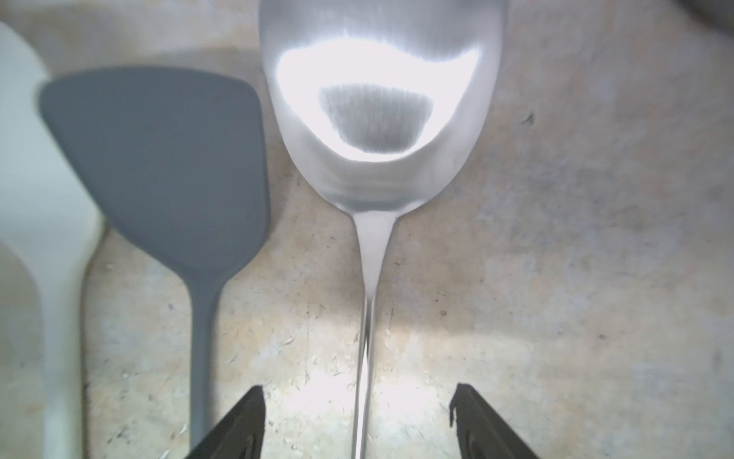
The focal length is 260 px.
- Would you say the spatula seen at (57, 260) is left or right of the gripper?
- Left.
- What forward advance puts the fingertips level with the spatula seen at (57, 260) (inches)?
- Approx. 2.3 in.
